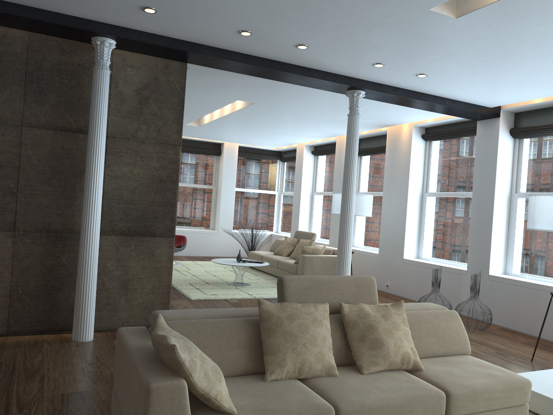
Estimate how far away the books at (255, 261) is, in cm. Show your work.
Opposite edges: (245, 260), (264, 261)
Real size ≈ 32.9 cm
Apparent size = √((264 - 245)² + (261 - 260)²) = 19 px
Focal length ≈ 480 px
Depth = focal length × real size / apparent size = 480 × 32.9 / 19 = 831.2 cm
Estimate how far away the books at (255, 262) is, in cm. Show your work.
Opposite edges: (246, 260), (263, 262)
Real size ≈ 29.8 cm
Apparent size = √((263 - 246)² + (262 - 260)²) = 17 px
Depth = focal length × real size / apparent size = 480 × 29.8 / 17 = 841.4 cm
